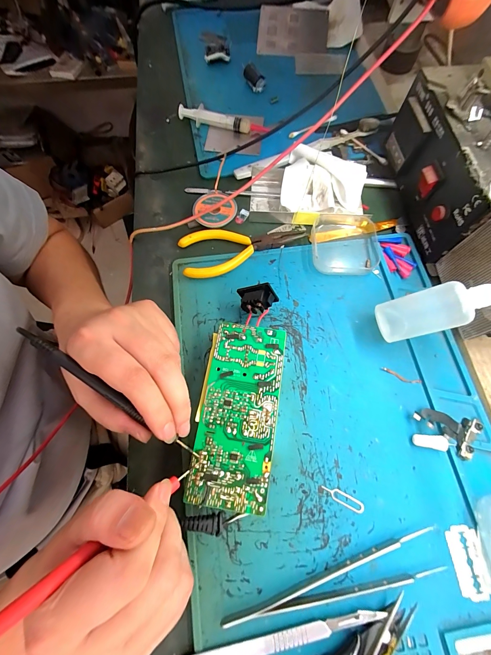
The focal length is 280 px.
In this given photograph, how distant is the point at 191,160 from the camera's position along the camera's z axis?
32.5 centimetres

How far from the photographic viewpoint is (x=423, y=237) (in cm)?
27.3

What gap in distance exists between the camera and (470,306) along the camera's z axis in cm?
20.3

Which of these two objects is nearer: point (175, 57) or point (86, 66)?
point (175, 57)

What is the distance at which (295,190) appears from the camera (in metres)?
0.310

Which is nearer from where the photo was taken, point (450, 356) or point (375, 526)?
point (375, 526)

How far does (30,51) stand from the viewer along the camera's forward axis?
0.765 meters

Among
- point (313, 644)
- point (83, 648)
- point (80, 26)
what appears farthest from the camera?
point (80, 26)

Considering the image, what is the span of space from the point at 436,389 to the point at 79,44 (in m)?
1.157

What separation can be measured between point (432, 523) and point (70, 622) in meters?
0.229

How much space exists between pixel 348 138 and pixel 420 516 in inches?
15.14

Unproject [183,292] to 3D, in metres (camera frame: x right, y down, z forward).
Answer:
(-0.059, -0.034, 0.268)

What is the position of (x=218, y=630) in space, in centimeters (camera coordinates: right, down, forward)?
(-1.8, 19.9, 18.2)

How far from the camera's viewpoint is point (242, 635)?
18.0cm

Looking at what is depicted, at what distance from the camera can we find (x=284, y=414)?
23.1 centimetres

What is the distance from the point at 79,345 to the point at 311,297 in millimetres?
197

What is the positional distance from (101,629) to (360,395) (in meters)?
0.211

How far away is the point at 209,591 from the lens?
18.9 centimetres

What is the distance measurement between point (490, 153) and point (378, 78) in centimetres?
23.8

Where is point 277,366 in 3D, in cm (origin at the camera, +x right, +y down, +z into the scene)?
(2.5, 3.1, 22.2)

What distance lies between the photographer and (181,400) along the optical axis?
0.618ft

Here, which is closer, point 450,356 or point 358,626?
point 358,626

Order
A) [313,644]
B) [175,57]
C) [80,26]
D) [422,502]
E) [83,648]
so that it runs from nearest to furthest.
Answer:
[83,648] → [313,644] → [422,502] → [175,57] → [80,26]
